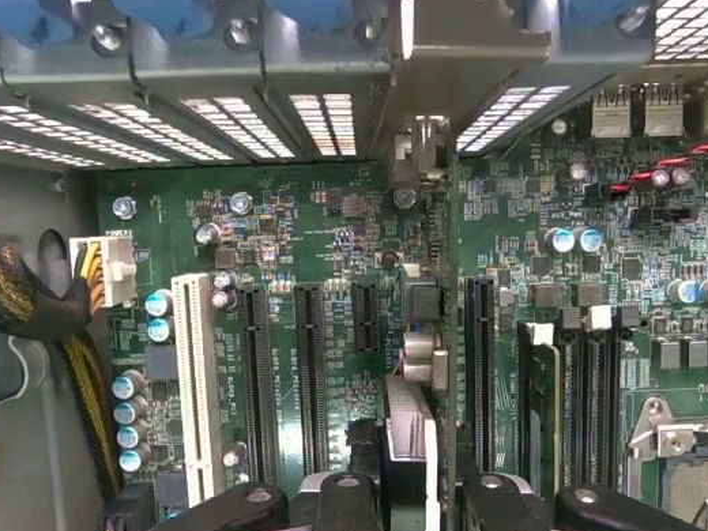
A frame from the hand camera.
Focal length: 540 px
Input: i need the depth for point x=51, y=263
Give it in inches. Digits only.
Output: 7.2
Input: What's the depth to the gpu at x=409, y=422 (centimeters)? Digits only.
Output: 12.5
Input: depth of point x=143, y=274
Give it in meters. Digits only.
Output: 0.197
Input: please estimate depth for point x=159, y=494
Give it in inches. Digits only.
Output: 7.7
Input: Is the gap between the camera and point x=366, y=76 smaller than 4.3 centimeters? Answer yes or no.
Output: no
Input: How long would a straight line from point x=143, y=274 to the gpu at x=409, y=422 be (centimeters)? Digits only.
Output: 11.9
